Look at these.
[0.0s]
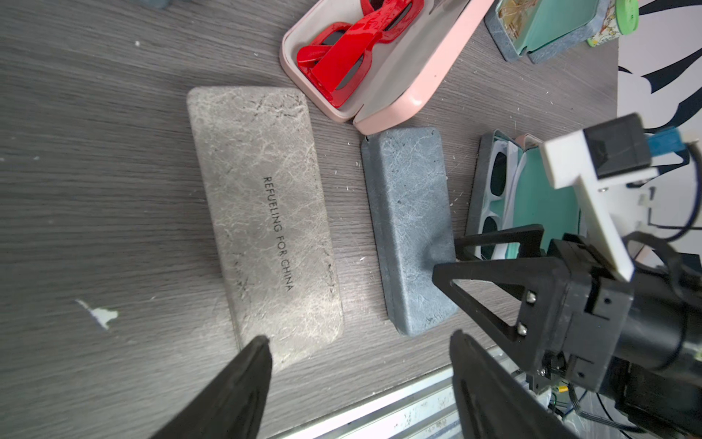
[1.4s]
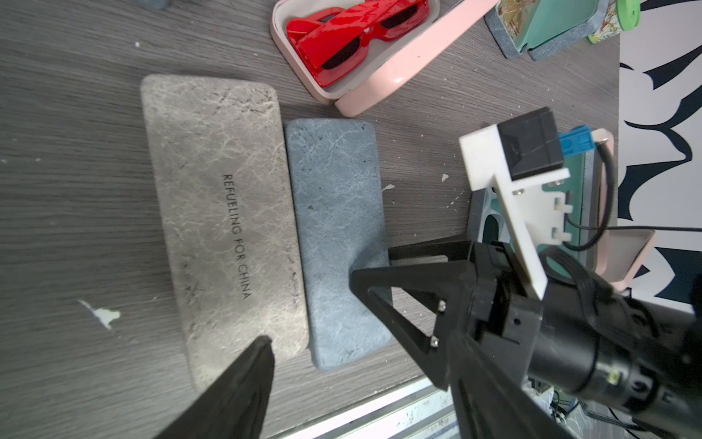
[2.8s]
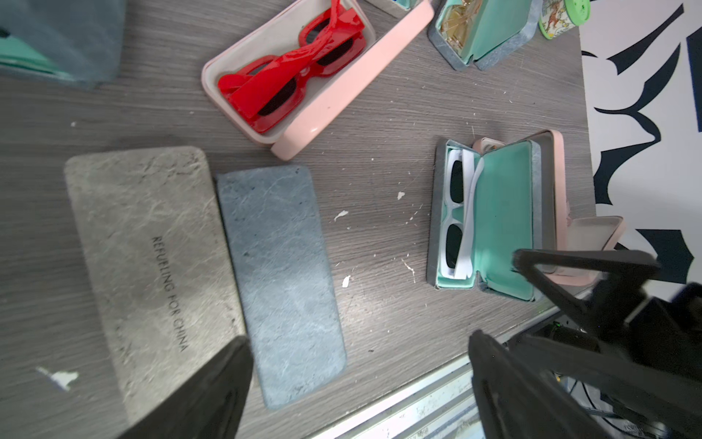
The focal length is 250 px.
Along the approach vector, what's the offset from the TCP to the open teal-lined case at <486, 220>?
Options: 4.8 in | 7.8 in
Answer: 7.8 in
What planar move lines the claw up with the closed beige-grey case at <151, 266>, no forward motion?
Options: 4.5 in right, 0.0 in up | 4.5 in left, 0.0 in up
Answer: 4.5 in left, 0.0 in up
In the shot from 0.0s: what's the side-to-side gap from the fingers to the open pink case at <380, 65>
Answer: 0.8 in right
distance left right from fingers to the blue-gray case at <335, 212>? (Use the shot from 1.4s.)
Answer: 0.5 in left
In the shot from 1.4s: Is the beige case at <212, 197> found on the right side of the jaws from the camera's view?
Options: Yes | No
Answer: No
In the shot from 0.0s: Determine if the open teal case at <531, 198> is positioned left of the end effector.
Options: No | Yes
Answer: No
